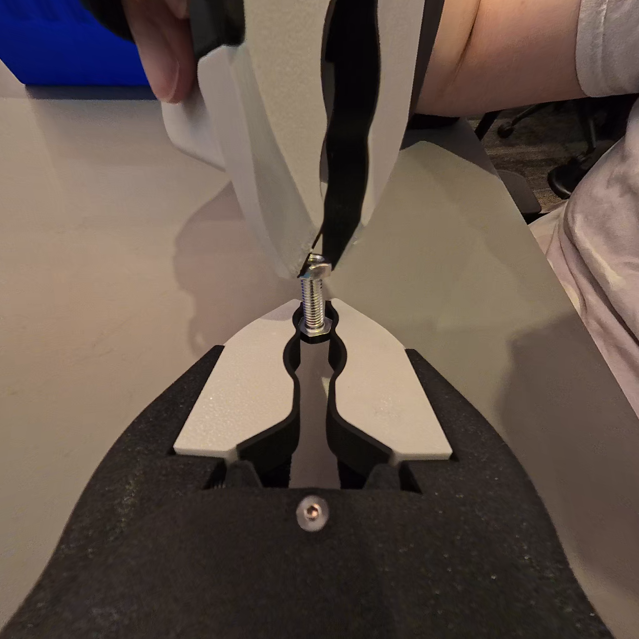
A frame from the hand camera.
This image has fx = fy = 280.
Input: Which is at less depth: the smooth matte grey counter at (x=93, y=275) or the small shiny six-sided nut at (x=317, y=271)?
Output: The small shiny six-sided nut.
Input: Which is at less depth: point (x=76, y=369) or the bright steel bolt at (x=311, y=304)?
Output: The bright steel bolt at (x=311, y=304).
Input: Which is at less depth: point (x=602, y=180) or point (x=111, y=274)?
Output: Point (x=111, y=274).
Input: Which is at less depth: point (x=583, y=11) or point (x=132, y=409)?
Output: Point (x=132, y=409).
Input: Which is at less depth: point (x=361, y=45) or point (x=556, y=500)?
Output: Point (x=361, y=45).
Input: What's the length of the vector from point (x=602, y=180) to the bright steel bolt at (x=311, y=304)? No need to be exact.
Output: Approx. 0.33 m.
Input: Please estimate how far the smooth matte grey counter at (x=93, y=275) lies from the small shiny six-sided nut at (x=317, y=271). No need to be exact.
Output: Approx. 0.21 m.
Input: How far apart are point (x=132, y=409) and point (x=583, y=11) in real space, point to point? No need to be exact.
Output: Approx. 0.43 m.
